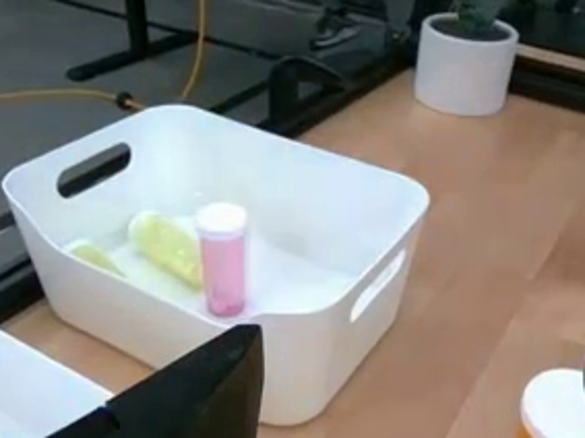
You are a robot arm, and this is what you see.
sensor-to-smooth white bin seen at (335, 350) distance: 0.305m
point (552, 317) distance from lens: 0.392m
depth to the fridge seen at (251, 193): Not in the image
